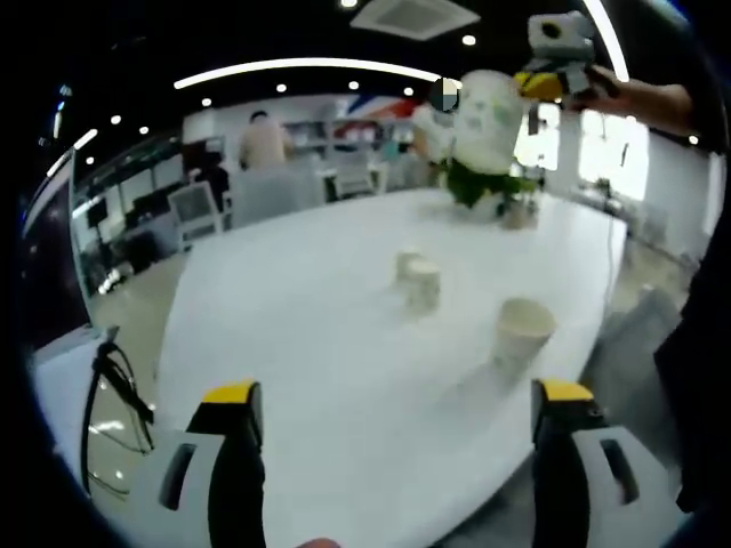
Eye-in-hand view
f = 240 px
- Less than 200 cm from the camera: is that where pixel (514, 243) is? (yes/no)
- yes
